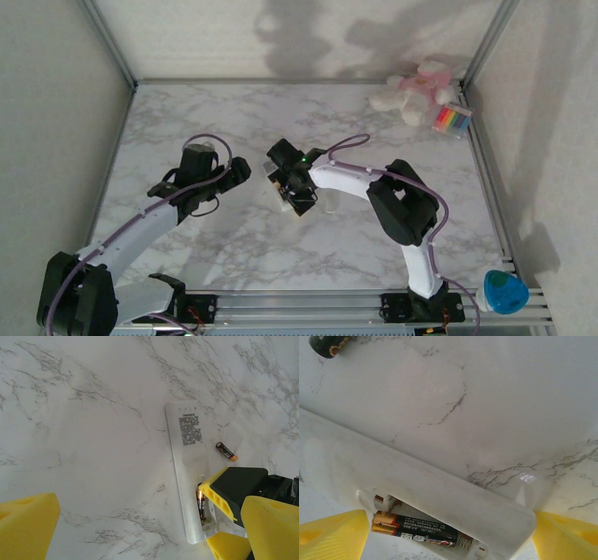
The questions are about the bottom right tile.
Please give distance of the remote near (439, 485) from the spot at (541, 543). Report lengths in centimeters. 5.4 cm
Find the depth of the remote near (439, 485). Report lengths in centimeters. 8.4 cm
Which is closer: the spot at (548, 368), the spot at (541, 543)? the spot at (548, 368)
I'd like the distance from the camera to the spot at (559, 445). Report lengths in centimeters. 7.2 cm
Guess how far the spot at (346, 541) is from the lens. Report lengths in centimeters. 7.6 cm
Let me know the depth of the spot at (421, 404). Report lengths in centimeters. 8.2 cm
